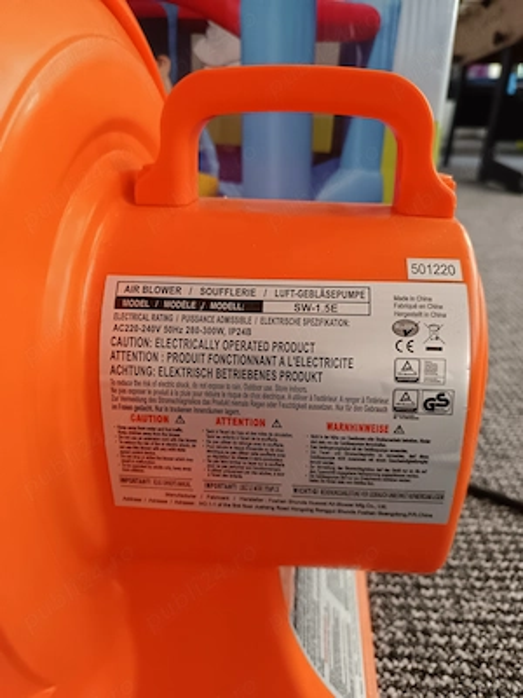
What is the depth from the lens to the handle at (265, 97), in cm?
22.6
